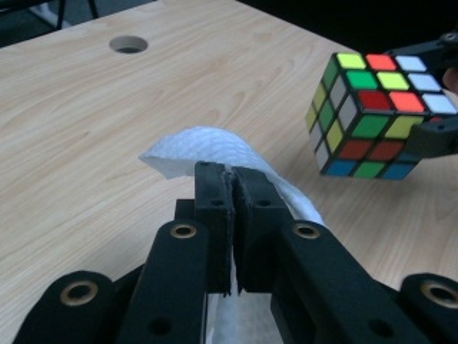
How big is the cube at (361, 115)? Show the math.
True size ~ 7.7 cm
Edges: (308, 113), (440, 120)
Apparent size = sqrt((440 - 308)**2 + (120 - 113)**2) = 132 px
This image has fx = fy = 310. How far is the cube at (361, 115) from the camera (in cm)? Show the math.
Depth = focal length * true size / apparent size = 310 * 7.7 / 132 = 18.1 cm
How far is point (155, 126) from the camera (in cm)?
30.3
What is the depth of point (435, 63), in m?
0.198
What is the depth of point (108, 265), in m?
0.207
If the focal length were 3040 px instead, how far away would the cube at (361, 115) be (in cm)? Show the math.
Depth = focal length * true size / apparent size = 3040 * 7.7 / 132 = 177.3 cm
